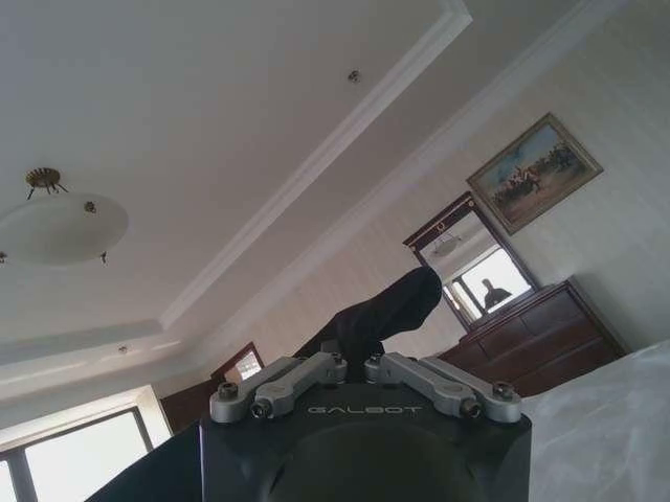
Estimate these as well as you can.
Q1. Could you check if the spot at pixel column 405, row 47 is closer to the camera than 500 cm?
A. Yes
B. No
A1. A

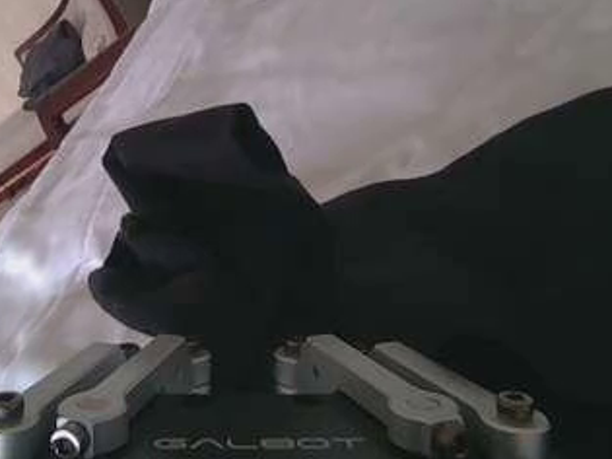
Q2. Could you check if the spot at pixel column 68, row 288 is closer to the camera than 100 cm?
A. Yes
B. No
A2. A

